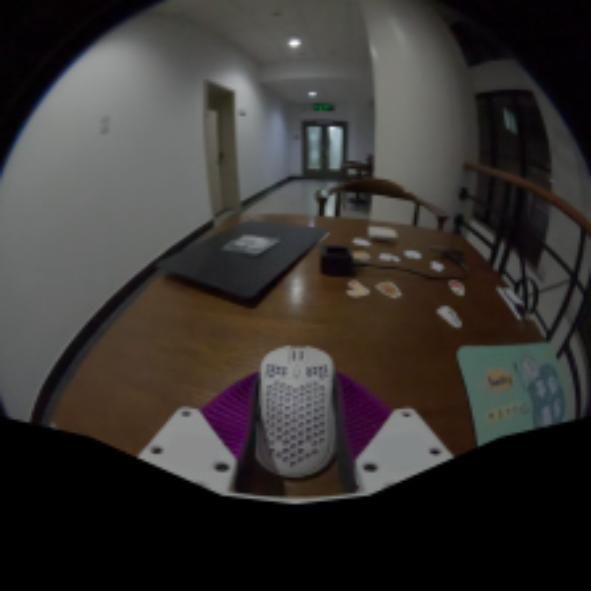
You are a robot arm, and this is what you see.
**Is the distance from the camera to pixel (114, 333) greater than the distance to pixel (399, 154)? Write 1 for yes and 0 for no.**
0

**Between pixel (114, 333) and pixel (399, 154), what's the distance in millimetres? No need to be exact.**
They're about 1344 mm apart.

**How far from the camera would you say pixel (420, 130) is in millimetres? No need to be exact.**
804 mm.

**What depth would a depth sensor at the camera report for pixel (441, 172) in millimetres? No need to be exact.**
It's 898 mm away.

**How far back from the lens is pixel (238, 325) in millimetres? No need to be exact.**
Looks like 286 mm.

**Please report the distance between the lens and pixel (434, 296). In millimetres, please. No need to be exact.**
Close to 332 mm.

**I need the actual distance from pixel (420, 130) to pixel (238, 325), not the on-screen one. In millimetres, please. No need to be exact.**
roughly 1237 mm

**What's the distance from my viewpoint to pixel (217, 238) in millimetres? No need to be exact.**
It's about 523 mm away.

